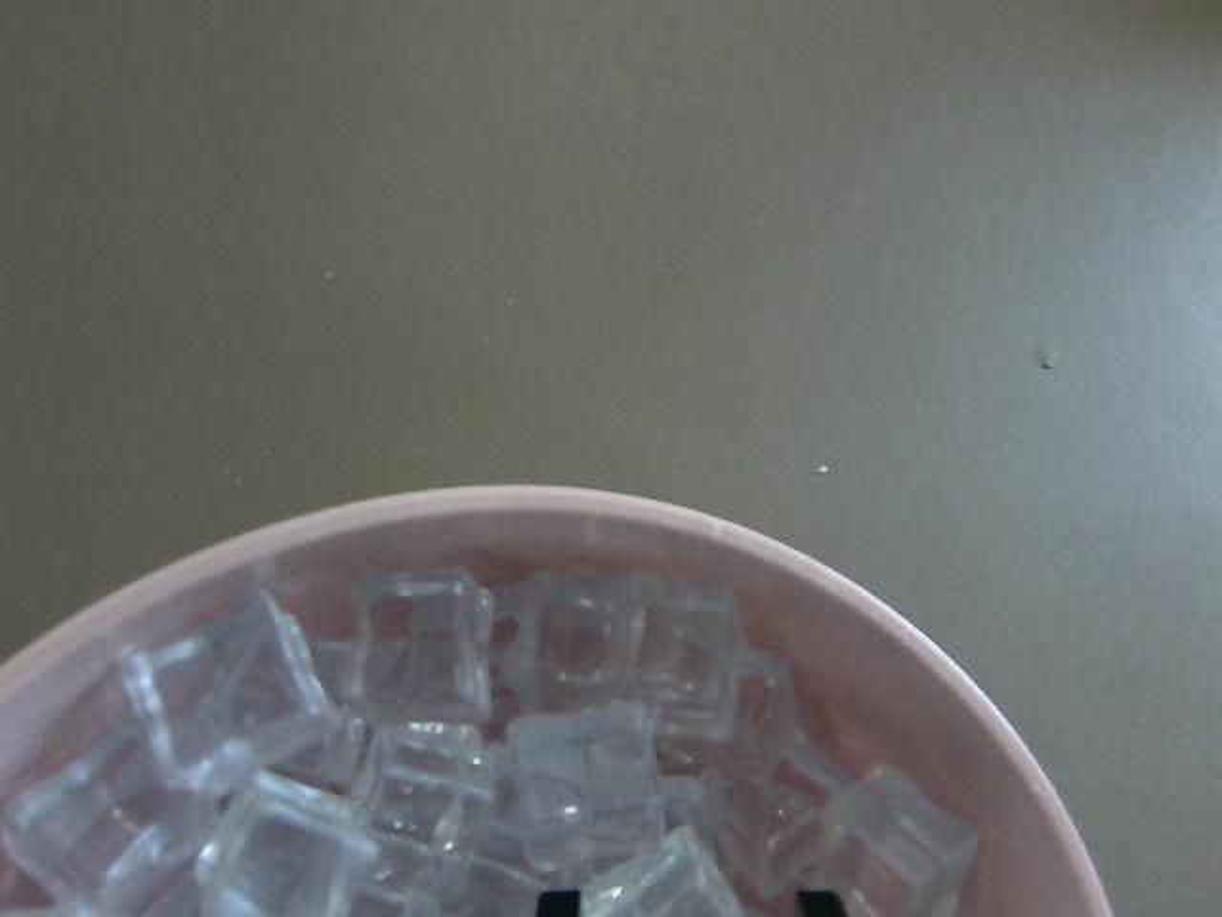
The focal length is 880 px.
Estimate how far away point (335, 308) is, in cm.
22.0
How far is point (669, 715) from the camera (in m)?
0.157
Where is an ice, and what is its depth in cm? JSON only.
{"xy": [226, 702], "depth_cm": 13.7}
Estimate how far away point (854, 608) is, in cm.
13.6
